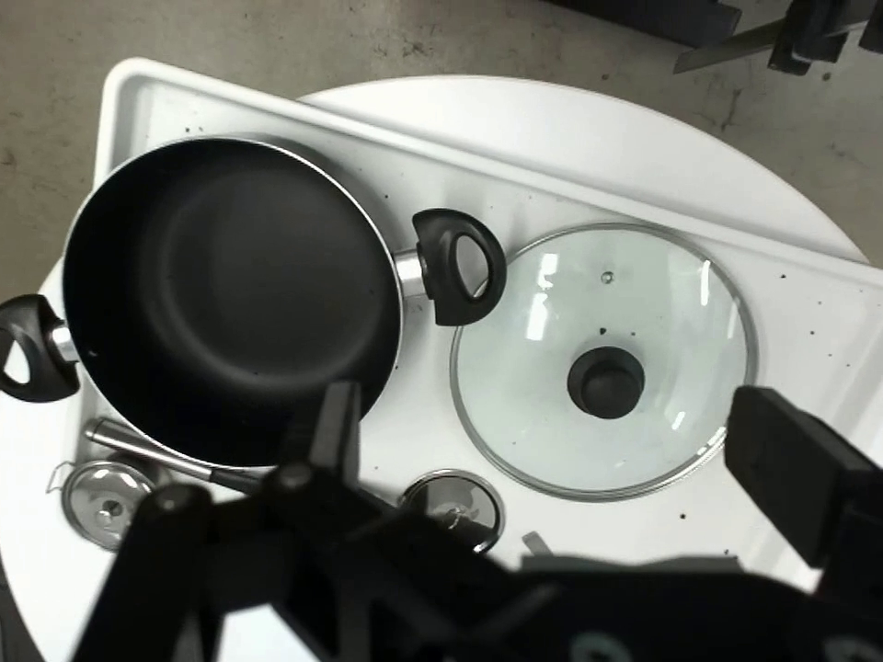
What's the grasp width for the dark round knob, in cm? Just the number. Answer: 5.9
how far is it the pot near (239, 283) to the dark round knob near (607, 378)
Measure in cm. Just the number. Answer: 32.8
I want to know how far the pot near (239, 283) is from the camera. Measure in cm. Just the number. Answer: 60.2
